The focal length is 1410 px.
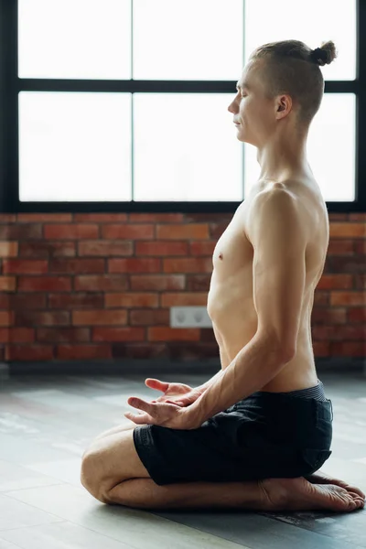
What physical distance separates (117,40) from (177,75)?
36cm

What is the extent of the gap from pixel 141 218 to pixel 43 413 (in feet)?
6.58

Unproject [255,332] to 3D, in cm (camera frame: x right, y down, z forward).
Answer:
(18, 14, 341)

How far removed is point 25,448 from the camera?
15.2 feet

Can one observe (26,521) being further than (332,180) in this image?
No

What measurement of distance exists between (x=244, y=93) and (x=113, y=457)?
96 centimetres

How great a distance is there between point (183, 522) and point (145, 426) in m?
0.27

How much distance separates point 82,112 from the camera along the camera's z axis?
7403 mm

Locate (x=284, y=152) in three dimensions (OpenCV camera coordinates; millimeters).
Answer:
(249, -301, 3472)

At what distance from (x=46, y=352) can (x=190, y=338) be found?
0.77m

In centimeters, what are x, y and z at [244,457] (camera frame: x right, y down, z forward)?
(15, 44, 339)

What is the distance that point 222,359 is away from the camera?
356 cm

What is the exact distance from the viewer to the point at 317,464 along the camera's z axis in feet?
11.4

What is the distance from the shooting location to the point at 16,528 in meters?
3.30

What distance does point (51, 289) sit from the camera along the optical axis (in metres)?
7.38

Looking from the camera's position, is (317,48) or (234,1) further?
(234,1)

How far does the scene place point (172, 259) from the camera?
7.45m

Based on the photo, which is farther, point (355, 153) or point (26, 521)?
point (355, 153)

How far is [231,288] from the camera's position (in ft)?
11.3

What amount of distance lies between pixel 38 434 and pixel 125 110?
9.20 feet

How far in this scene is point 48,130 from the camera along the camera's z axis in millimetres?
7419
